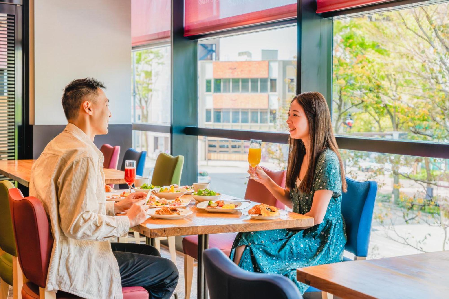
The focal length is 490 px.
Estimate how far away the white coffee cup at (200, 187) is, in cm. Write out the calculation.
Endpoints: (193, 187), (209, 184)
Physical size ≈ 9.3 cm
Size in the image = √((209 − 193)² + (187 − 184)²) = 16 px
Depth = focal length × physical size ÷ size in the image = 490 × 9.3 ÷ 16 = 284.8 cm
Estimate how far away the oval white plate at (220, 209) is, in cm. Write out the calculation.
Endpoints: (195, 206), (249, 205)
Physical size ≈ 27.1 cm
Size in the image = √((249 − 195)² + (206 − 205)²) = 54 px
Depth = focal length × physical size ÷ size in the image = 490 × 27.1 ÷ 54 = 245.9 cm
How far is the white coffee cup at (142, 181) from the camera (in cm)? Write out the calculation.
Endpoints: (134, 181), (148, 181)
Physical size ≈ 8.3 cm
Size in the image = 148 − 134 = 14 px
Depth = focal length × physical size ÷ size in the image = 490 × 8.3 ÷ 14 = 290.5 cm
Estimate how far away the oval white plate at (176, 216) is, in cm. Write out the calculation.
Endpoints: (147, 212), (192, 213)
Physical size ≈ 20.6 cm
Size in the image = √((192 − 147)² + (213 − 212)²) = 45 px
Depth = focal length × physical size ÷ size in the image = 490 × 20.6 ÷ 45 = 224.3 cm
